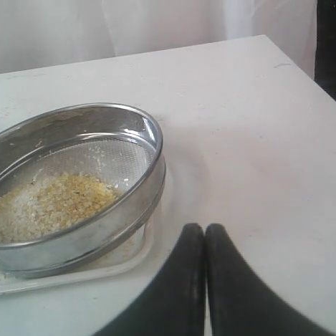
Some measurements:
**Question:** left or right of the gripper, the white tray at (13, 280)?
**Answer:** left

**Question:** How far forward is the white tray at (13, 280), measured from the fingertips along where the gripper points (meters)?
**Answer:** 0.144

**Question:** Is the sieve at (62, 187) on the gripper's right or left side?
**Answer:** left

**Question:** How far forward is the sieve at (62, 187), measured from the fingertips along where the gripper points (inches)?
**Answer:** 9.2

